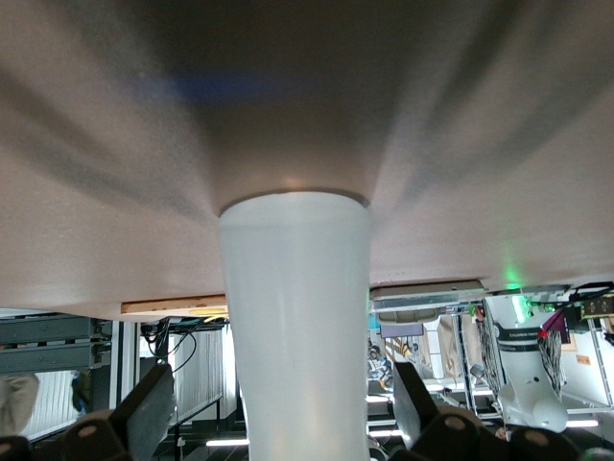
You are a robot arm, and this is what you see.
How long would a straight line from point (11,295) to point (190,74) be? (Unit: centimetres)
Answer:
Approximately 45.0 cm
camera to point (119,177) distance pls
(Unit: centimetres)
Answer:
Approximately 12.0 cm
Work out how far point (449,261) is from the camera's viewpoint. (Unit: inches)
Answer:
Approximately 15.4 in
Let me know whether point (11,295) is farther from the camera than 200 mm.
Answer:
Yes
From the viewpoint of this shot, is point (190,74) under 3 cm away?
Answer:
No
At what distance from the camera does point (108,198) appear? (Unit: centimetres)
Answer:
Approximately 13.8 cm
